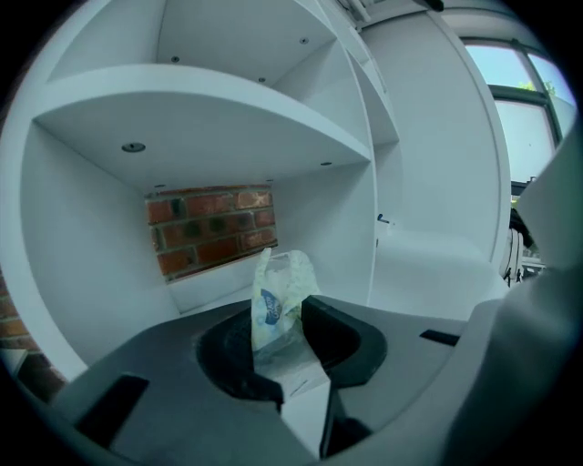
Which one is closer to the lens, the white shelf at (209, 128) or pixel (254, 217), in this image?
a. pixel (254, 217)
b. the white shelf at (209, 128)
b
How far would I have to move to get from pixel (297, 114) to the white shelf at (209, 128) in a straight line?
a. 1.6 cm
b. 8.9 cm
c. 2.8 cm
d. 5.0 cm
d
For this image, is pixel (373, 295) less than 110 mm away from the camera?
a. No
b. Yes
a
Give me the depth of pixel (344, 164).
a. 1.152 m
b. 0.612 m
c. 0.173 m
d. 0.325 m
c
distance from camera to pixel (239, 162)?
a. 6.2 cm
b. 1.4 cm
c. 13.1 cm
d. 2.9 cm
c
